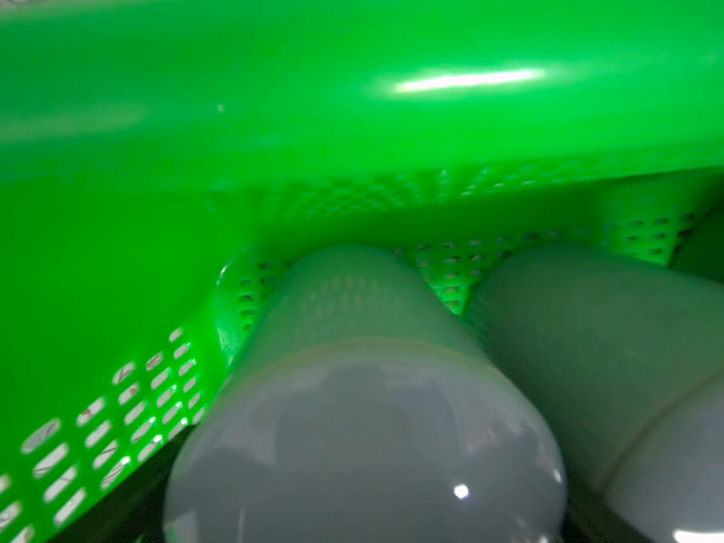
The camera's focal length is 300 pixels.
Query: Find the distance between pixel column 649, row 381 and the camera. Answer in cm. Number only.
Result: 6.7
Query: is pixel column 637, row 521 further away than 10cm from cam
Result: No.
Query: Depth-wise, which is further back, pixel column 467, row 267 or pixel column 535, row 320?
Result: pixel column 467, row 267
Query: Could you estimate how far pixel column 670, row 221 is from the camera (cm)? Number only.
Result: 12.9
